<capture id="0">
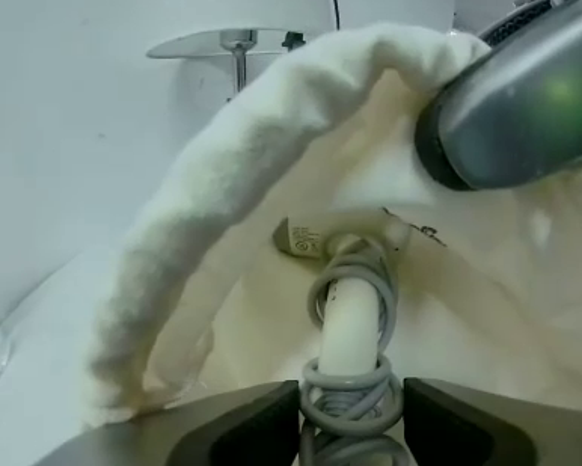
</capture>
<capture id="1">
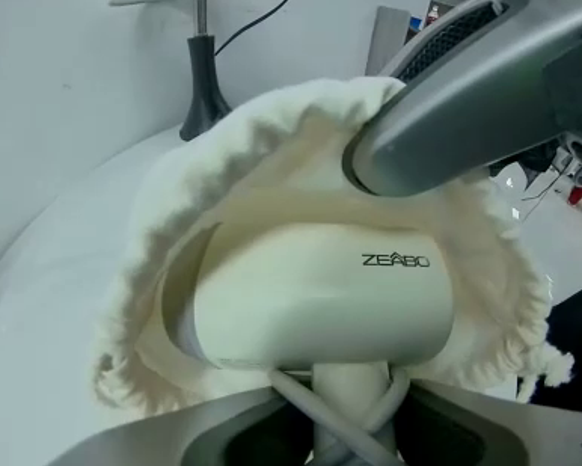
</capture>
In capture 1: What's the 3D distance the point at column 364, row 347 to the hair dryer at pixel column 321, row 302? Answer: Looks like 0.9 inches.
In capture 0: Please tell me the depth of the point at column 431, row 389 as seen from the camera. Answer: Close to 1.8 inches.
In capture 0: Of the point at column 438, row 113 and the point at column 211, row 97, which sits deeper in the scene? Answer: I think the point at column 211, row 97.
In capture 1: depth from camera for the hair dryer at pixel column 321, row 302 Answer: About 2.9 inches from the camera.
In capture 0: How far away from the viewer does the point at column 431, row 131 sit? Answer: I'd say 1.8 inches.
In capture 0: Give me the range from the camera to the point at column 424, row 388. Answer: Close to 1.9 inches.
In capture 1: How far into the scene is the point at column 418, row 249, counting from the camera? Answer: Its depth is about 3.2 inches.
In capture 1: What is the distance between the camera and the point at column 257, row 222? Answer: I'd estimate 3.8 inches.
